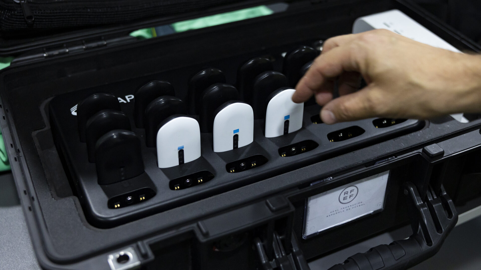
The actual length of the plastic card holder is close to 0.100m.
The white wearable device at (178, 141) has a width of 0.050m.
